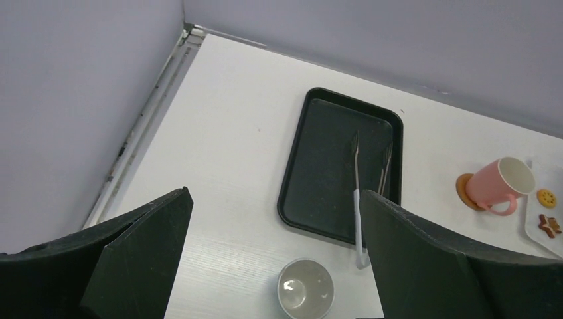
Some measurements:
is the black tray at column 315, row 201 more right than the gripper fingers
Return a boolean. True
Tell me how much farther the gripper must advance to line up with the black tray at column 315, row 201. Around 21.7 centimetres.
